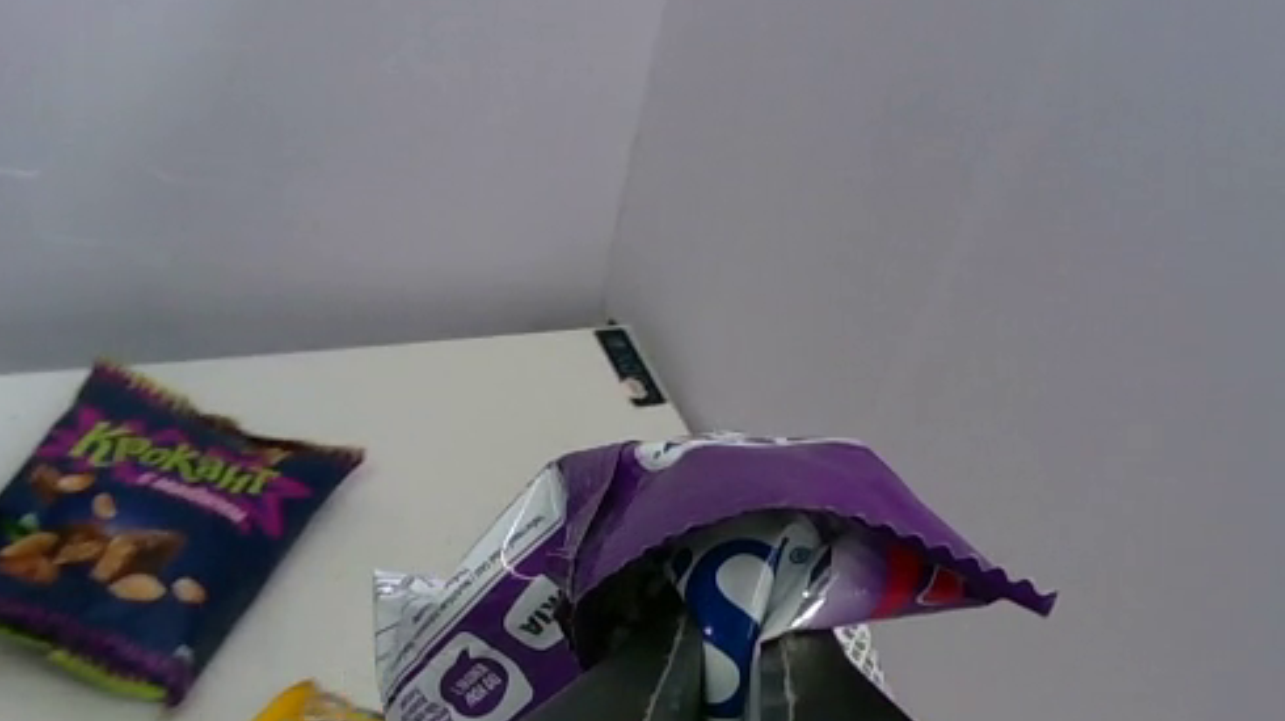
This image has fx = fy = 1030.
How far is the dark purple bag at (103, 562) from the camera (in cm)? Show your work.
Actual size ≈ 19.5 cm
Edge pixels: (41, 648), (214, 414)
Size in the image = √((214 - 41)² + (648 - 414)²) = 291 px
Depth = focal length · actual size / size in the image = 1030 · 19.5 / 291 = 69.0 cm
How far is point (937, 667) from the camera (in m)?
0.710
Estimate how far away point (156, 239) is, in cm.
78.5
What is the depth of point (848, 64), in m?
0.685
